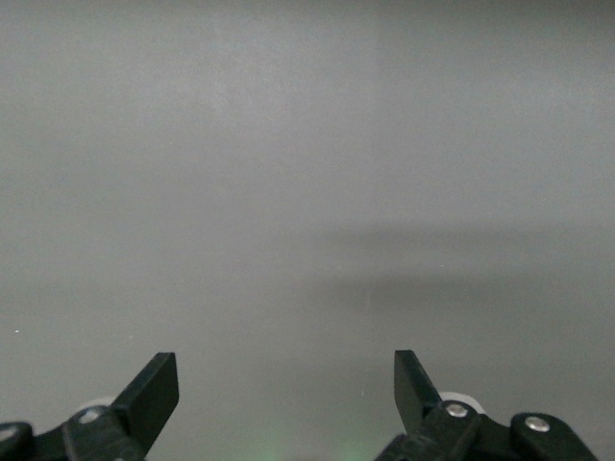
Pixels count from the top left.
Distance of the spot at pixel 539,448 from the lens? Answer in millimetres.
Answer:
roughly 89 millimetres
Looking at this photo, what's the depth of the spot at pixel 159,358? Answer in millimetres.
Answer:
roughly 141 millimetres
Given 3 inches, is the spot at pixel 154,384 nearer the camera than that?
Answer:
no
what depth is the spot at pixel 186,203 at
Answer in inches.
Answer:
roughly 21.3 inches
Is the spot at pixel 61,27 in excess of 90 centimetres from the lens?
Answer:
no
